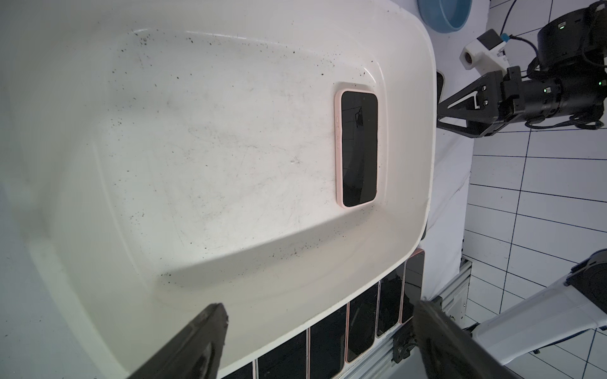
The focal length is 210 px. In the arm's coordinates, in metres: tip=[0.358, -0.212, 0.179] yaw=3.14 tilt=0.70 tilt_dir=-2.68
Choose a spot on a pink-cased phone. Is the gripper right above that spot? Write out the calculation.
Pink-cased phone: pixel (352, 90)
Going straight down, the gripper lands at: (221, 219)
Error right in the picture ≈ 0.170 m
Error up in the picture ≈ 0.136 m
Picture right, in the arm's axes = (cos(yaw), sin(yaw)) = (cos(3.14), sin(3.14)) = (-1.000, 0.002)
Picture up, in the arm's axes = (-sin(yaw), cos(yaw)) = (-0.002, -1.000)
Move = error right × picture right + error up × picture up = 0.170 × (-1.000, 0.002) + 0.136 × (-0.002, -1.000) = (-0.170, -0.136) m
New position = tip + move = (0.358, -0.212) + (-0.170, -0.136) = (0.188, -0.348) m
Length of the move = √((-0.170)² + (-0.136)²) = 0.218 m
Lined up (within 0.02 m)? 0.218 ≥ 0.02, so no
